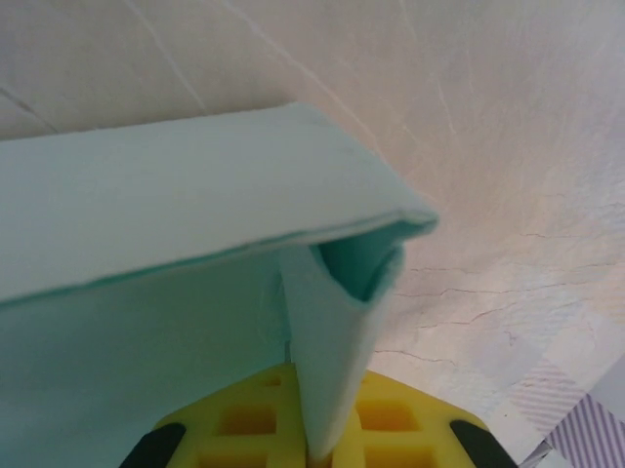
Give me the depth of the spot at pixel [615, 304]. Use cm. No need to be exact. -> I'd say 25 cm.
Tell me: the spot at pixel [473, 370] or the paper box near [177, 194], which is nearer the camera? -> The paper box near [177, 194].
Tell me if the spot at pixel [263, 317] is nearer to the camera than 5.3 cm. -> No
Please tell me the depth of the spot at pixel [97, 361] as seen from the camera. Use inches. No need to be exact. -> That's 3 in.
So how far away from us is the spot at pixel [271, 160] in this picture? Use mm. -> I'd estimate 53 mm.
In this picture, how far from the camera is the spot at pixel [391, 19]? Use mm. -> Looks like 68 mm.
